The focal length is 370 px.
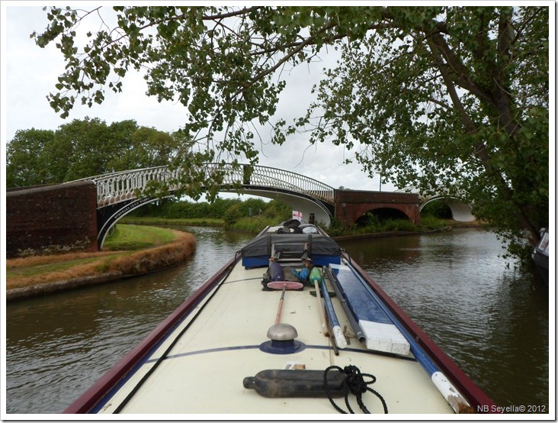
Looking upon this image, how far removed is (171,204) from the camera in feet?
127

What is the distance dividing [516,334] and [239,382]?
6385 millimetres

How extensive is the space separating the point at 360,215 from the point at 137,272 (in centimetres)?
1682

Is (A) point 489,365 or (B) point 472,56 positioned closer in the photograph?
(A) point 489,365

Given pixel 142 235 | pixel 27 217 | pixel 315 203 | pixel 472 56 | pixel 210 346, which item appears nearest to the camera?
pixel 210 346

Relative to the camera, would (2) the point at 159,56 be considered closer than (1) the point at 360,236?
Yes

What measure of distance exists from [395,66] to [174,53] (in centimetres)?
463

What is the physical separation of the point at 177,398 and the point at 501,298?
29.4 feet

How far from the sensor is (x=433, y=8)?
393 cm

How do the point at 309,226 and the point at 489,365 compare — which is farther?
the point at 309,226

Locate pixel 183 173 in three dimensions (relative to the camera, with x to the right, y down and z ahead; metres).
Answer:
(-1.17, -0.46, 4.51)

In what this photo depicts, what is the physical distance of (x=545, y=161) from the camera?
438 centimetres

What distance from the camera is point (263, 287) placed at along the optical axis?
448cm

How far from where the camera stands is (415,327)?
3.32m

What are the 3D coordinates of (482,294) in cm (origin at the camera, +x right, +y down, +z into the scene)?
(516, 209, 935)

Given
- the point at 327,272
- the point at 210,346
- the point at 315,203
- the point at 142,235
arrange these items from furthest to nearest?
the point at 315,203 → the point at 142,235 → the point at 327,272 → the point at 210,346

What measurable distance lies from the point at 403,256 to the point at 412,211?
43.7ft

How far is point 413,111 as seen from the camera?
732 centimetres

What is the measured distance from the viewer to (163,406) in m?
2.10

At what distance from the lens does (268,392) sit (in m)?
2.07

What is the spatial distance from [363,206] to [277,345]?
2231 cm

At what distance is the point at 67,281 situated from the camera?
9789 millimetres

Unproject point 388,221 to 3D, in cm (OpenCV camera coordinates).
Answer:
(779, 68, 2633)
